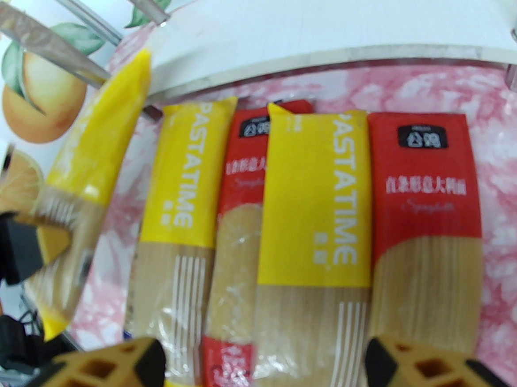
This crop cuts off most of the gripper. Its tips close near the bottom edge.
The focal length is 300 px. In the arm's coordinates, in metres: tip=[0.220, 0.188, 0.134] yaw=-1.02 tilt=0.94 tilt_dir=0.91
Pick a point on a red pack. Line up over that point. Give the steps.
Red pack: pixel (227, 376)
Where the gripper would land: (338, 340)
Gap right in the image ≈ -0.089 m
Gap up in the image ≈ -0.031 m
Image right, in the arm's axes = (cos(yaw), sin(yaw)) = (cos(-1.02), sin(-1.02)) = (0.523, -0.852)
Image up, in the arm's axes = (-sin(yaw), cos(yaw)) = (0.852, 0.523)
Move = gap right × image right + gap up × image up = -0.089 × (0.523, -0.852) + (-0.031) × (0.852, 0.523) = (-0.073, 0.060) m
New position = tip + move = (0.220, 0.188) + (-0.073, 0.060) = (0.147, 0.248) m
Length of the move = √((-0.073)² + 0.060²) = 0.094 m
Lined up before the move (within 0.02 m)? 0.094 ≥ 0.02, so no
